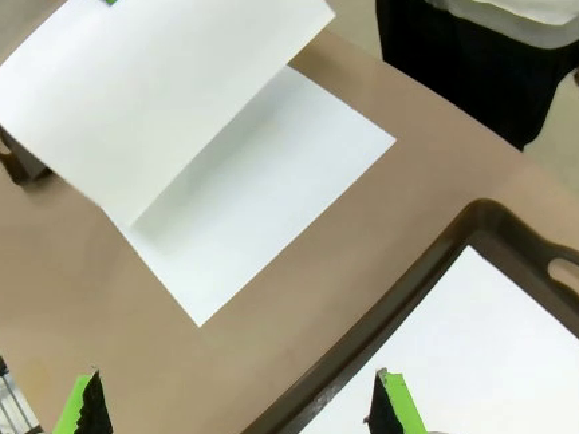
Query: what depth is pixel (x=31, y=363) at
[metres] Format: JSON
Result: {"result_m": 0.492}
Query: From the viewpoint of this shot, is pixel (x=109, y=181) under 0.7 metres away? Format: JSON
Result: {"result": true}
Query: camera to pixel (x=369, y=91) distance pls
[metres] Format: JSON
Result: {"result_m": 0.566}
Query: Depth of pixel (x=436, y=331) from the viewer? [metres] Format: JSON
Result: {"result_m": 0.433}
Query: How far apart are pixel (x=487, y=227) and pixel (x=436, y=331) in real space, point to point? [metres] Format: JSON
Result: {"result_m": 0.116}
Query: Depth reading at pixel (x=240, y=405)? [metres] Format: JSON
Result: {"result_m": 0.439}
